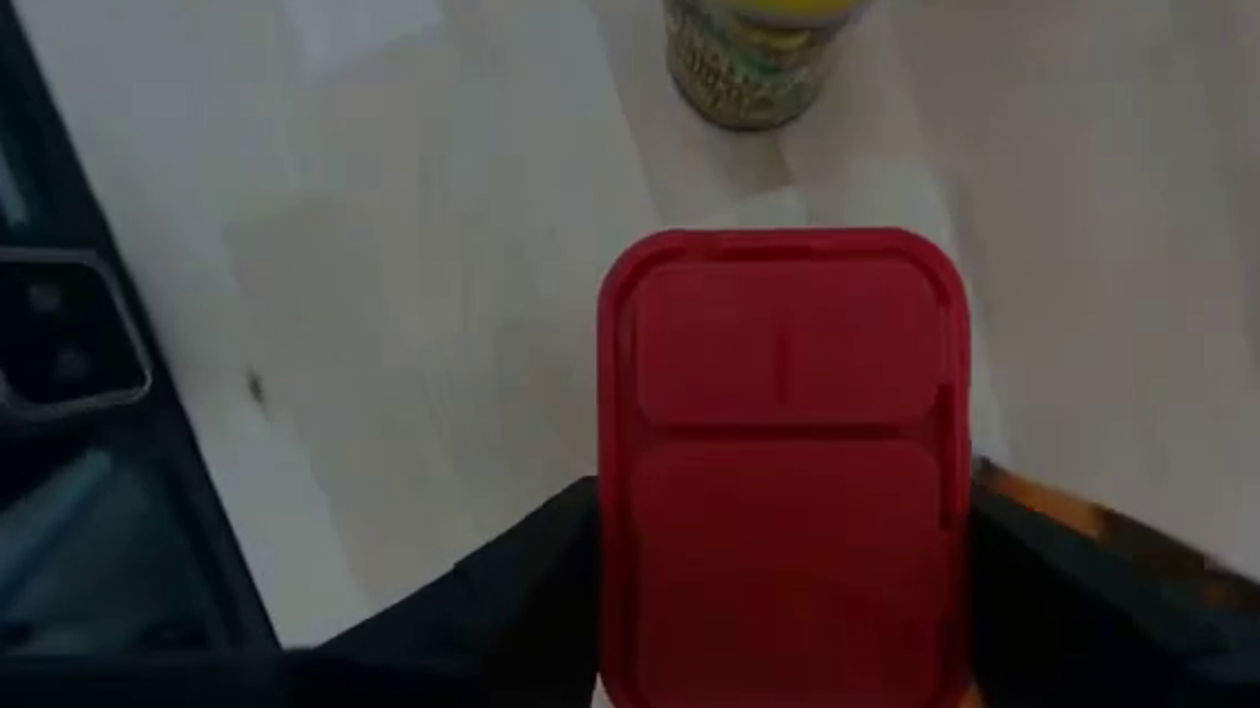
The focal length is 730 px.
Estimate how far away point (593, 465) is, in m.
0.234
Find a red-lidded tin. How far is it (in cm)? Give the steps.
Pixel: (787, 479)
Endpoints: (599, 485), (968, 485)
Size in the image = 968 - 599 = 369 px
True size ≈ 4.5 cm
Distance from the camera = focal length × true size / size in the image = 730 × 4.5 / 369 = 8.9 cm
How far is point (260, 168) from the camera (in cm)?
22.1
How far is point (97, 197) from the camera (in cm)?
22.1
